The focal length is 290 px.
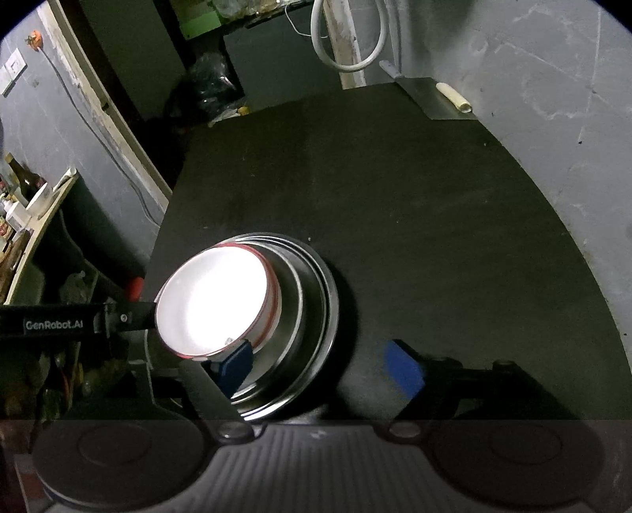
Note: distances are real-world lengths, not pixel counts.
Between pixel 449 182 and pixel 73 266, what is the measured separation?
4.311 ft

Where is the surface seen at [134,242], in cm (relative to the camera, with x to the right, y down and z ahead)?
(-78.8, -12.4, 105.2)

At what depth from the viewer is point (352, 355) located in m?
0.217

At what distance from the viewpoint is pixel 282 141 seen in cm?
41.1

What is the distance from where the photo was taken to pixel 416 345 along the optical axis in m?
0.209

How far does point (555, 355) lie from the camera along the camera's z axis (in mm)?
171

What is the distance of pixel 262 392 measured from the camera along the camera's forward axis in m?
0.179

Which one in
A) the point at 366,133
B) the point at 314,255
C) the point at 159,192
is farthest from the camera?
the point at 159,192

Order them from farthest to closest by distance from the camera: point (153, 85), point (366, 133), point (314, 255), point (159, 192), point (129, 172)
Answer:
1. point (153, 85)
2. point (159, 192)
3. point (129, 172)
4. point (366, 133)
5. point (314, 255)

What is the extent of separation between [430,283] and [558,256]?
0.141m

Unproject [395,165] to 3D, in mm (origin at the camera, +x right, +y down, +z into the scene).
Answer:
(88, -128, 325)

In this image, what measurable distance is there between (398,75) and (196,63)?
1.551 meters

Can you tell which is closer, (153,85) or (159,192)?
(159,192)

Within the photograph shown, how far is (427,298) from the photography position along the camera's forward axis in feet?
0.746

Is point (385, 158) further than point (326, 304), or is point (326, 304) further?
point (385, 158)

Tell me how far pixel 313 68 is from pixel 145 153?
27.29 inches

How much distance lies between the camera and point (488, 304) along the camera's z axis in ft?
0.694

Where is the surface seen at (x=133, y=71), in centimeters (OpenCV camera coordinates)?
(-112.2, -120.3, 116.7)

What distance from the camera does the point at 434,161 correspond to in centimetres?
31.7

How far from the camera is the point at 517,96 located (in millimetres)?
241

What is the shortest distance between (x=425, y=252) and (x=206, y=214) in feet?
0.880

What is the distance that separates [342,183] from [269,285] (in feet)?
0.625

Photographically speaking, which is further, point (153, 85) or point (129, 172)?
point (153, 85)
